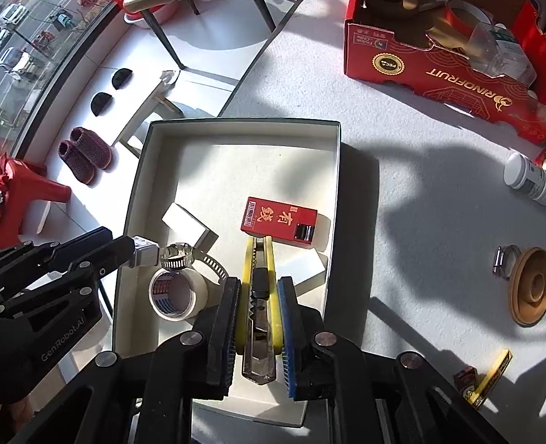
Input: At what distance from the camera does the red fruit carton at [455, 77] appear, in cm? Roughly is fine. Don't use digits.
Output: Twenty-two centimetres.
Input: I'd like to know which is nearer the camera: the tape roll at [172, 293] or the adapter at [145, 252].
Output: The adapter.
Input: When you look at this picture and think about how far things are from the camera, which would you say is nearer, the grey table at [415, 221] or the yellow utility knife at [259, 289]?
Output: The yellow utility knife.
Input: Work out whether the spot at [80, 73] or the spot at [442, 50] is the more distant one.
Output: The spot at [80, 73].
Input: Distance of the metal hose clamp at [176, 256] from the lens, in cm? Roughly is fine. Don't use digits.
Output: Twenty-six centimetres.
